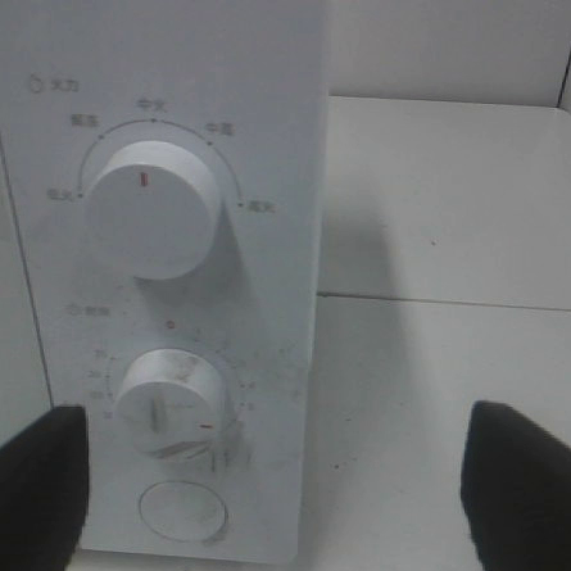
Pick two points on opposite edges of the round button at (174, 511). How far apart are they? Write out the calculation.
Real size: about 3.5 cm
Edge pixels: (140, 511), (225, 511)
Apparent size = 225 - 140 = 85 px
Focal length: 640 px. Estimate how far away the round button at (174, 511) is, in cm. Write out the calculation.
Depth = focal length * real size / apparent size = 640 * 3.5 / 85 = 26.4 cm
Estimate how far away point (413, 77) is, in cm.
97.7
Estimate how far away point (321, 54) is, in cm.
17.2
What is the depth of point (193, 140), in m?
0.183
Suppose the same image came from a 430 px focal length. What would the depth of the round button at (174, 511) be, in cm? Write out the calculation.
Depth = focal length * real size / apparent size = 430 * 3.5 / 85 = 17.7 cm
